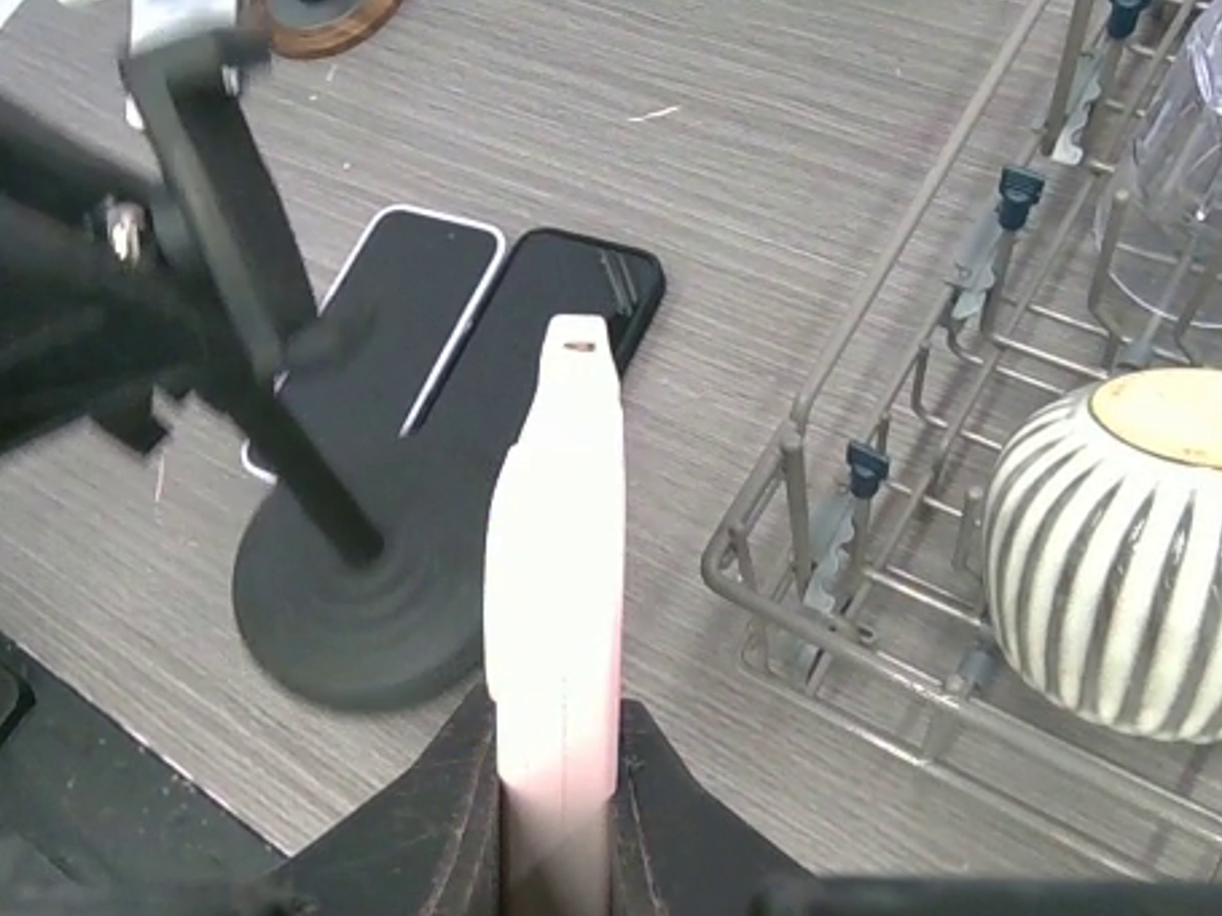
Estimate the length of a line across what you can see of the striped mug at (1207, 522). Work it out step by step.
Real span ≈ 9.7 cm
Edge pixels: (1207, 372), (1207, 742)
Apparent span = 742 − 372 = 370 px
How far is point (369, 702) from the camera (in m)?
0.395
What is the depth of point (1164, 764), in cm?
35.2
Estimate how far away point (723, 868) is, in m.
0.084
